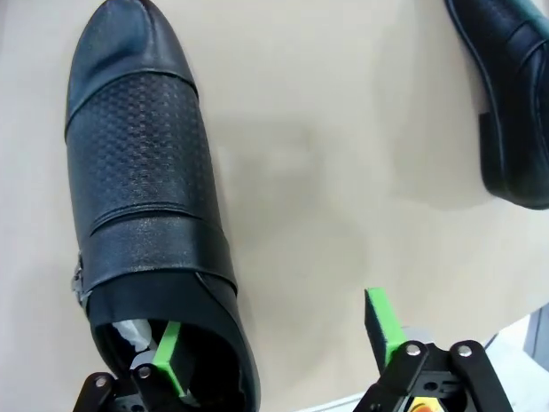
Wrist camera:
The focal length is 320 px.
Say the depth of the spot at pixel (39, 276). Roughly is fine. 19 cm
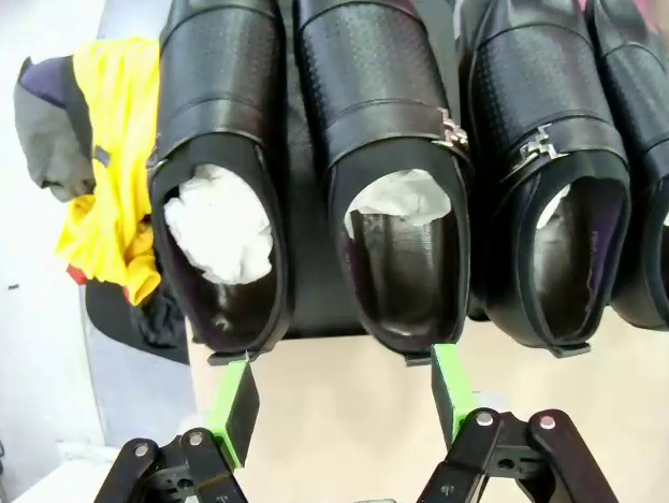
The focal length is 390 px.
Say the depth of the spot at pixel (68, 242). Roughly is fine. 71 cm
